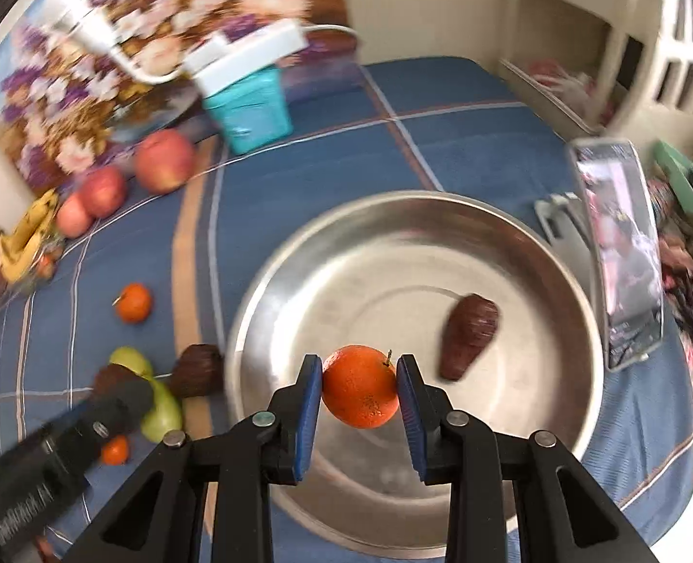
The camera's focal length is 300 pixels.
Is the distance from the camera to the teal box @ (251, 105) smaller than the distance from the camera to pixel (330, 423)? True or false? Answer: False.
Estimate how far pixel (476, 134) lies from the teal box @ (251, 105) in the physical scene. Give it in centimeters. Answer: About 23.9 centimeters.
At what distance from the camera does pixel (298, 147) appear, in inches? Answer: About 11.6 inches.
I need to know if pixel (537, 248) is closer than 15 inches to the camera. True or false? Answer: True.
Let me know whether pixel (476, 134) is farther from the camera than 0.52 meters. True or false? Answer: False.
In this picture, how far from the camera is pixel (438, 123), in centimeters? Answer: About 28.5 centimeters.
